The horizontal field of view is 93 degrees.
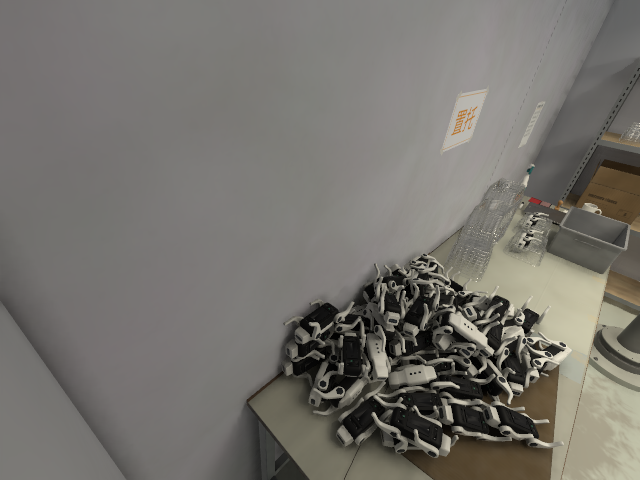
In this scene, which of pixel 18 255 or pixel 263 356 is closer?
pixel 18 255

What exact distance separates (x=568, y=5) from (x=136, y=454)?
8.154ft

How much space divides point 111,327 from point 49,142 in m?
0.302

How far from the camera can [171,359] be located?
2.070 feet

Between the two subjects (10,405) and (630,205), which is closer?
(10,405)

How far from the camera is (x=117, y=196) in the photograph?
0.419 meters

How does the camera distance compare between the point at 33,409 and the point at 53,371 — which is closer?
the point at 33,409

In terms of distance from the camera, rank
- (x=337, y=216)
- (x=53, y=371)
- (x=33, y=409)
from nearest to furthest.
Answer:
1. (x=33, y=409)
2. (x=53, y=371)
3. (x=337, y=216)

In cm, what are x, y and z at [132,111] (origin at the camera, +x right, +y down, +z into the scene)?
(-24.0, -16.4, 38.8)

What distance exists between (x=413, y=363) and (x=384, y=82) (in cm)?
86.5

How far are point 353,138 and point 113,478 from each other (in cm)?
83.2

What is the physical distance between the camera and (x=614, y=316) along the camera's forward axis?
2478 millimetres

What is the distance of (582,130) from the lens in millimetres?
2659

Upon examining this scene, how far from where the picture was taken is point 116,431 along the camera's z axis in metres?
0.610

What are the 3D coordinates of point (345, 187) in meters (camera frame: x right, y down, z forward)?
(0.068, -0.140, 0.811)

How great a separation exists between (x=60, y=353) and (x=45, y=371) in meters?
0.035

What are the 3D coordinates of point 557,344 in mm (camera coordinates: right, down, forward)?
(866, 381, 1106)

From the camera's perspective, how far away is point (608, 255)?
159.4 centimetres

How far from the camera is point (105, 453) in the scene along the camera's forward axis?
589mm

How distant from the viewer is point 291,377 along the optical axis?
100.5 centimetres

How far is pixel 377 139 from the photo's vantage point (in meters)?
0.819

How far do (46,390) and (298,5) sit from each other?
2.135 feet

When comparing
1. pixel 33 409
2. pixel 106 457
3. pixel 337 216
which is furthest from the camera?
pixel 337 216
